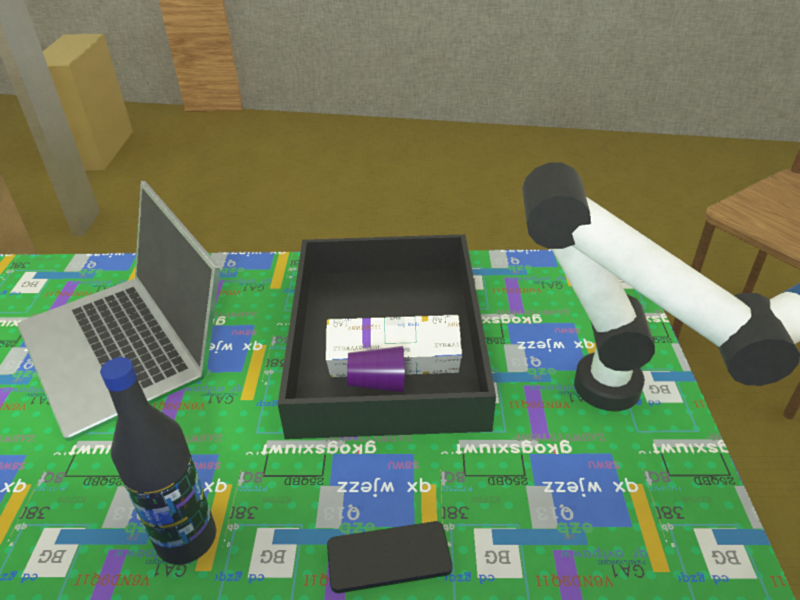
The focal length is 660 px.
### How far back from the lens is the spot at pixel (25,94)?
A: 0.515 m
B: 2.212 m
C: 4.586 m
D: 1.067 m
B

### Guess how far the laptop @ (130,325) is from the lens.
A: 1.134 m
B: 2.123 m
A

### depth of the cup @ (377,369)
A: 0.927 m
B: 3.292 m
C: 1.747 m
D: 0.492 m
A

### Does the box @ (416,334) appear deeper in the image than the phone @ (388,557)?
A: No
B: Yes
B

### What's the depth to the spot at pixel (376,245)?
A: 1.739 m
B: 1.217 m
B

